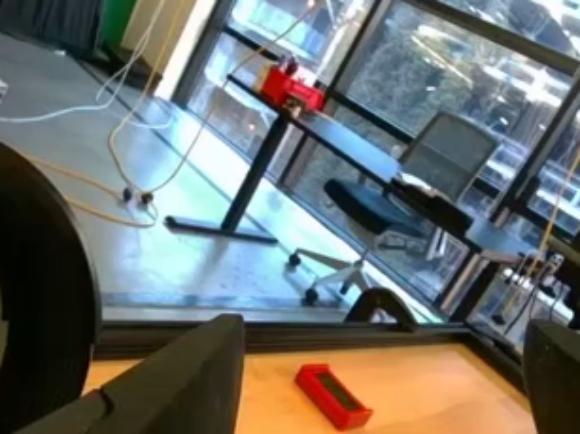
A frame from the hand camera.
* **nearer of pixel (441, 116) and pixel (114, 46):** pixel (441, 116)
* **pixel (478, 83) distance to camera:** 369 centimetres
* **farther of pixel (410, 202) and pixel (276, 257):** pixel (276, 257)
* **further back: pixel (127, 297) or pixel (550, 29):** pixel (550, 29)
